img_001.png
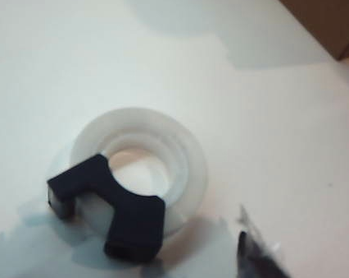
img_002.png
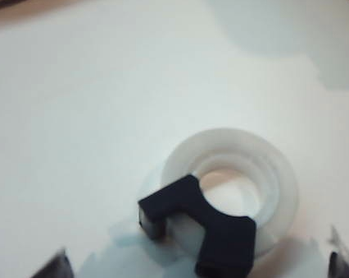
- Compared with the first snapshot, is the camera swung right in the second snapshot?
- No.
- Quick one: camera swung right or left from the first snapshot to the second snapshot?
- Left.
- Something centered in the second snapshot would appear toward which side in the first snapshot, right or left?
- Left.
